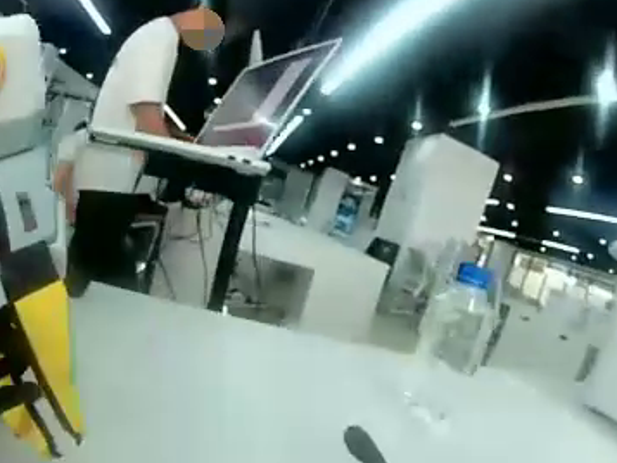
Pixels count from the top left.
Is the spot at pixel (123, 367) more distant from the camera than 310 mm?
No
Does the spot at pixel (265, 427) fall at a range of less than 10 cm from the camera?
No
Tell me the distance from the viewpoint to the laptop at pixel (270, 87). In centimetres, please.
Roughly 62.5 cm from the viewpoint.
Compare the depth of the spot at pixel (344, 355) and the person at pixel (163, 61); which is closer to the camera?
The spot at pixel (344, 355) is nearer the lens.
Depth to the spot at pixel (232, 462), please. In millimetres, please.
Around 164 mm.
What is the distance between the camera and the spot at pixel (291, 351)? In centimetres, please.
35.8 cm, roughly.
